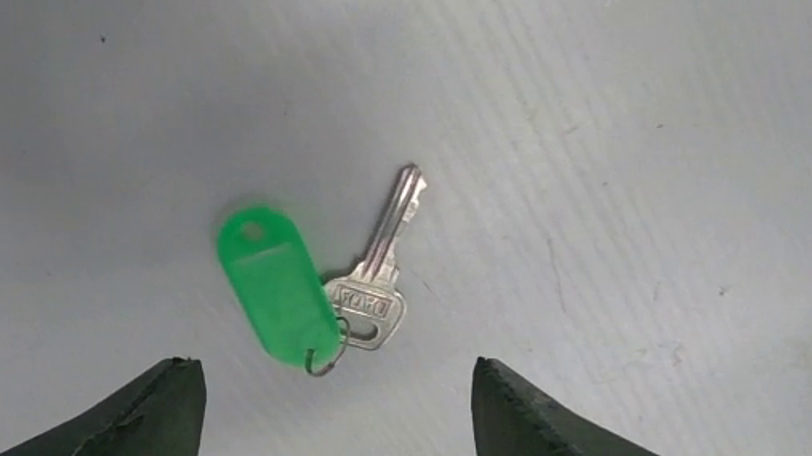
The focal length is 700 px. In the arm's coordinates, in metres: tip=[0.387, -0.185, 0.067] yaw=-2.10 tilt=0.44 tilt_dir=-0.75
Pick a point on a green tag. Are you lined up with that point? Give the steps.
Green tag: pixel (260, 245)
Going straight down, the gripper lands at: (322, 287)
Error right in the image ≈ -0.016 m
Error up in the image ≈ 0.013 m
Image right, in the arm's axes = (cos(yaw), sin(yaw)) = (cos(-2.10), sin(-2.10)) = (-0.505, -0.863)
Image up, in the arm's axes = (-sin(yaw), cos(yaw)) = (0.863, -0.505)
Move = error right × image right + error up × image up = -0.016 × (-0.505, -0.863) + 0.013 × (0.863, -0.505) = (0.019, 0.007) m
Goal = tip + move = (0.387, -0.185) + (0.019, 0.007) = (0.406, -0.178) m
Length of the move = √(0.019² + 0.007²) = 0.02025 m
Lined up (within 0.02 m)? 0.02025 ≥ 0.02, so no
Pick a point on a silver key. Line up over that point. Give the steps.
Silver key: pixel (369, 301)
Going straight down, the gripper lands at: (322, 287)
Error right in the image ≈ 0.014 m
Error up in the image ≈ -0.006 m
Image right, in the arm's axes = (cos(yaw), sin(yaw)) = (cos(-2.10), sin(-2.10)) = (-0.505, -0.863)
Image up, in the arm's axes = (-sin(yaw), cos(yaw)) = (0.863, -0.505)
Move = error right × image right + error up × image up = 0.014 × (-0.505, -0.863) + (-0.006) × (0.863, -0.505) = (-0.012, -0.009) m
Goal = tip + move = (0.387, -0.185) + (-0.012, -0.009) = (0.375, -0.194) m
Length of the move = √((-0.012)² + (-0.009)²) = 0.015 m
Already lined up (within 0.02 m)? 0.015 < 0.02, so yes
